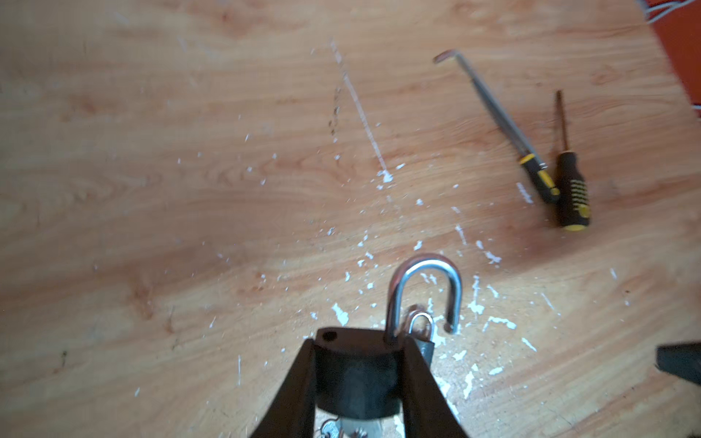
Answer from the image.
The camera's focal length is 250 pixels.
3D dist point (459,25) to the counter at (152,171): 410 mm
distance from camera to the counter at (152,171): 229 mm
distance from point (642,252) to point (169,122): 571 mm
